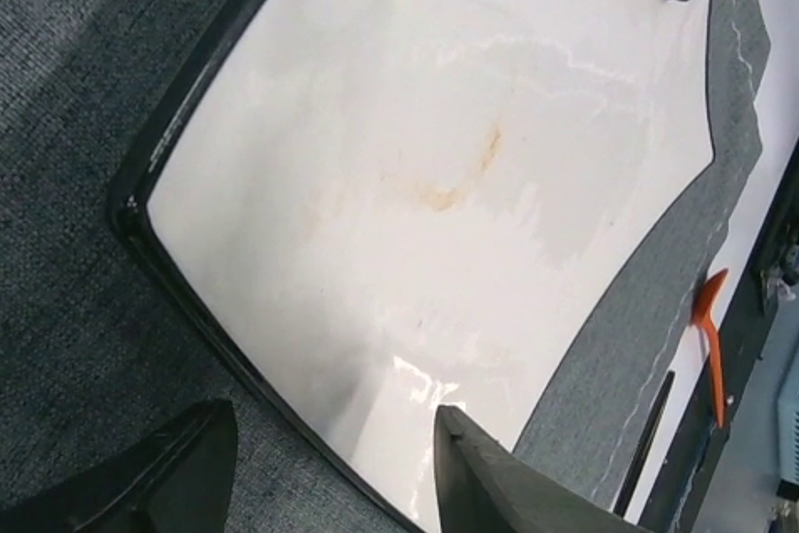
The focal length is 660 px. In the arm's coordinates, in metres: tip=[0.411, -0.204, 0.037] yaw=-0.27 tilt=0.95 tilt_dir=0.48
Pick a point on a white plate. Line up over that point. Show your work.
White plate: pixel (451, 124)
Spot straight below the gripper: (284, 392)
Error right in the image ≈ 0.057 m
Error up in the image ≈ 0.064 m
Image right, in the arm's axes = (cos(yaw), sin(yaw)) = (cos(-0.27), sin(-0.27)) = (0.964, -0.267)
Image up, in the arm's axes = (-sin(yaw), cos(yaw)) = (0.267, 0.964)
Move = error right * image right + error up * image up = 0.057 * (0.964, -0.267) + 0.064 * (0.267, 0.964) = (0.072, 0.046) m
Goal = tip + move = (0.411, -0.204) + (0.072, 0.046) = (0.483, -0.158) m
Length of the move = sqrt(0.072^2 + 0.046^2) = 0.085 m
Lined up before the move (within 0.02 m)? 0.085 >= 0.02, so no
